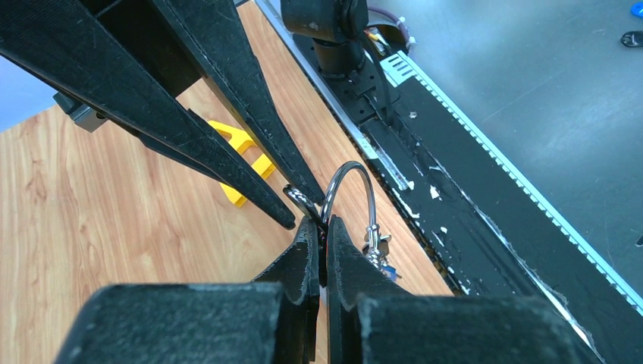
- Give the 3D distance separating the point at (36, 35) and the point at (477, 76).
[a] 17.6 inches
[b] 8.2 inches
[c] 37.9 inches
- [a] 17.6 inches
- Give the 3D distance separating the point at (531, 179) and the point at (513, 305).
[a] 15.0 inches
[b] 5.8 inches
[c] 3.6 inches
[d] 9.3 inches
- [a] 15.0 inches
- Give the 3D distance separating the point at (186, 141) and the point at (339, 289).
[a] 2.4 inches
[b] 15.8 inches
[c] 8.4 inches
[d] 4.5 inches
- [a] 2.4 inches
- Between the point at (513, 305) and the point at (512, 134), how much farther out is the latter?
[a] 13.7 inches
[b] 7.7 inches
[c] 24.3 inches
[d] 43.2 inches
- [a] 13.7 inches
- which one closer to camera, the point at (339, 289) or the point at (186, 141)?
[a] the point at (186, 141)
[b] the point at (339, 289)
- [b] the point at (339, 289)
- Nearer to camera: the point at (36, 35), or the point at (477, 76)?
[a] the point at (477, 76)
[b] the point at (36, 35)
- [b] the point at (36, 35)
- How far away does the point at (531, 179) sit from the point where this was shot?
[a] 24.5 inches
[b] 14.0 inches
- [b] 14.0 inches
